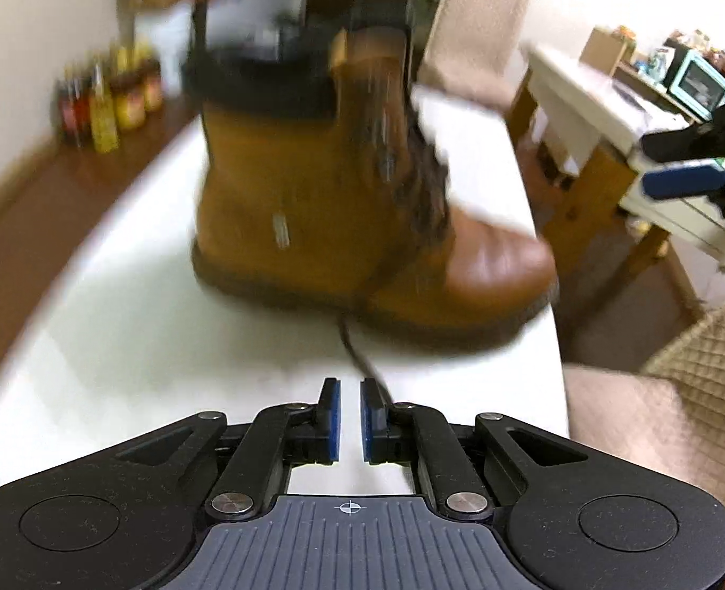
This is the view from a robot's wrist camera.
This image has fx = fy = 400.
Relative to the camera, is the spot at pixel (159, 67) nearer than the tan leather boot located at (306, 217)? (Y/N) Answer: N
Find the real distance, not the image one, between the tan leather boot located at (306, 217) and the smooth white table located at (136, 339). I need it in inches. Answer: 5.5
Range to the smooth white table located at (136, 339) in inches? Answer: 9.0
Give the depth of the spot at pixel (599, 130) relative to the camera. I need it in inches. Answer: 26.9
Tell me how far into the scene the spot at pixel (628, 355) sits, measured from the camera. I need it in inches. Answer: 51.1
